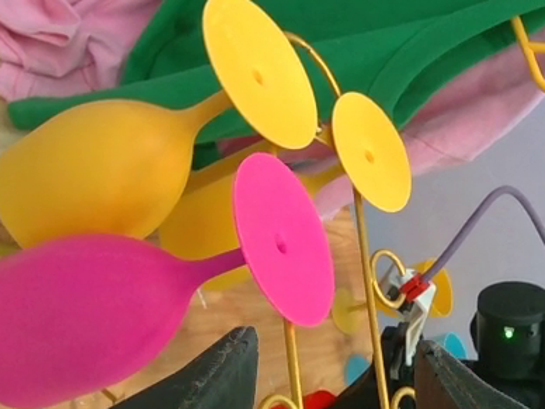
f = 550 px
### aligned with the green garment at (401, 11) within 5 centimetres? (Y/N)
N.

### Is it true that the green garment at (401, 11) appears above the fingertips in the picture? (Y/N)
Y.

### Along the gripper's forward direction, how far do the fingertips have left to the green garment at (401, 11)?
0.351 metres.

